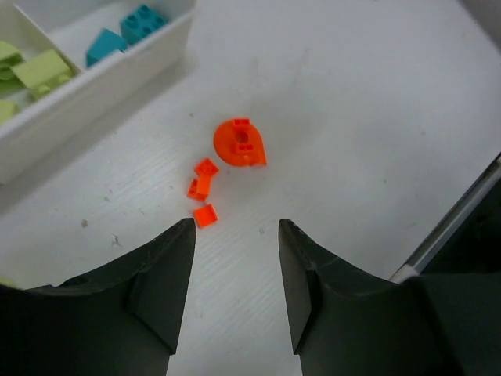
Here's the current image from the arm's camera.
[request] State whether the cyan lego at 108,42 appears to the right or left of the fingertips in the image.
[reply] left
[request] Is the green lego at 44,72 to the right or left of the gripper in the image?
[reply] left
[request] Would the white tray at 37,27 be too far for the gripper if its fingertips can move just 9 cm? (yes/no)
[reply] yes
